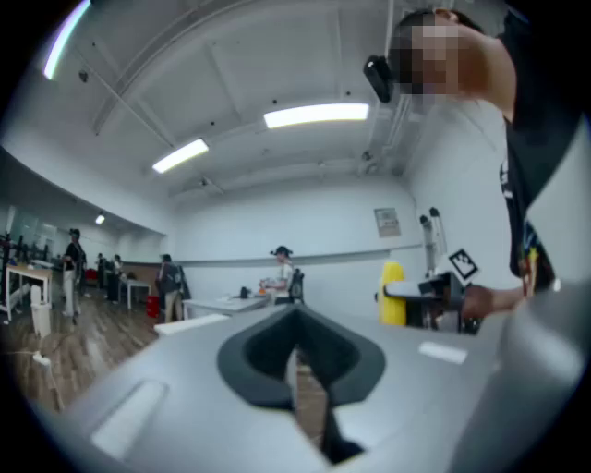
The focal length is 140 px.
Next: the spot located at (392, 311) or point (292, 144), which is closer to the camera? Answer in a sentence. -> Checking the spot located at (392, 311) against point (292, 144), the one with less depth is the spot located at (392, 311).
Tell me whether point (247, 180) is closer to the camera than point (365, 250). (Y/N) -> N.
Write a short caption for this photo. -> A fisheye view of a bright workshop room with several people around tables.
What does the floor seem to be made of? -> Wood or wood-look planks
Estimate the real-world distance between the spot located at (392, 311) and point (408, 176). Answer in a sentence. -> A string stretched from the spot located at (392, 311) to point (408, 176) would measure 10.8 feet.
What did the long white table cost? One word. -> Unknown
